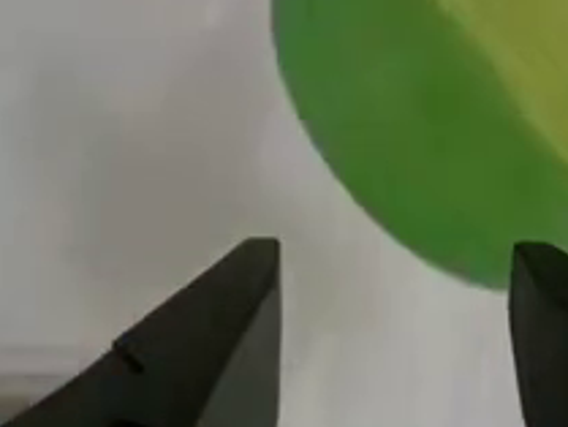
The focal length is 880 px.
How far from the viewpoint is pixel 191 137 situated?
301 mm

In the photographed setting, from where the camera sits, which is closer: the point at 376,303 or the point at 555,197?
the point at 555,197

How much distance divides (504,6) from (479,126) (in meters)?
0.079

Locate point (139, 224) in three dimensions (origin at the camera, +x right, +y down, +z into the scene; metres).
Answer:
(-0.046, 0.003, 0.285)

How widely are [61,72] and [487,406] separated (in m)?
0.184

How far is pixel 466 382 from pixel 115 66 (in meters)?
0.162

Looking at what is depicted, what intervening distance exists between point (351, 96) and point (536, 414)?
86mm

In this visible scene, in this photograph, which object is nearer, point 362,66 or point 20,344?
point 362,66

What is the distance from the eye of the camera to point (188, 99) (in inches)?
12.02

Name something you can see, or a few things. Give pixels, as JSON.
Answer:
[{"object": "green bowl", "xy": [517, 101]}]

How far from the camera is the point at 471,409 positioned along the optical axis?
1.005 ft

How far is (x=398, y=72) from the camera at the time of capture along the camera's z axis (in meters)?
0.159

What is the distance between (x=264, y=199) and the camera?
0.304 meters

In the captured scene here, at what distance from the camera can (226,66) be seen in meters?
0.315

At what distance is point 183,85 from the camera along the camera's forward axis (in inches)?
12.05

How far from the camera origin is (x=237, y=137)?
0.308m

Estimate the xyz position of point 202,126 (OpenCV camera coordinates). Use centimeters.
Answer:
(-2.8, -3.0, 30.4)
